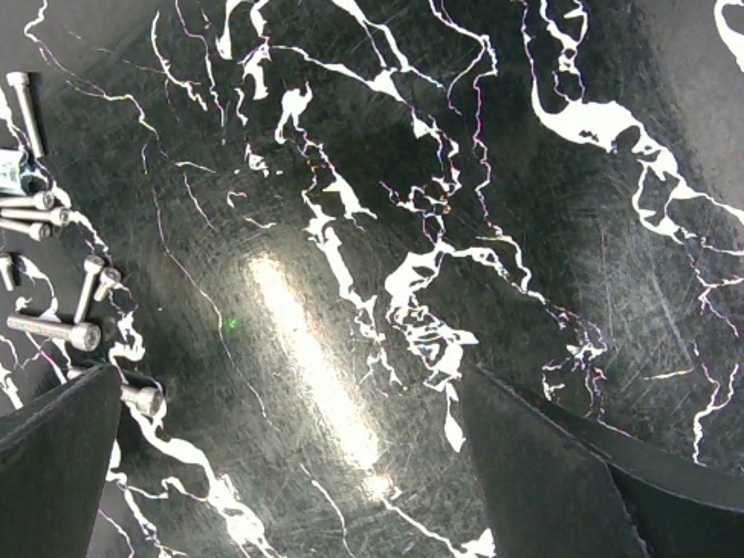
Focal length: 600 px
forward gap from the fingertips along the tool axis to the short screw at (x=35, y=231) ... 115 mm.
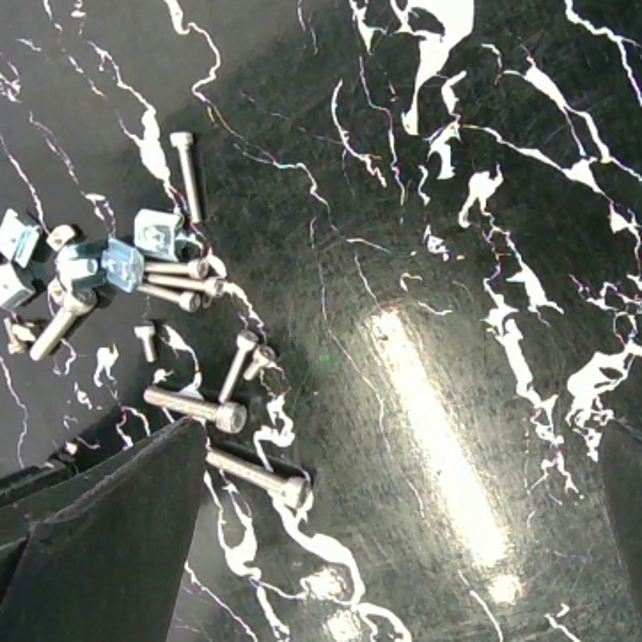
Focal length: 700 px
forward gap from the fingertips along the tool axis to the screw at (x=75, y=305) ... 127 mm.
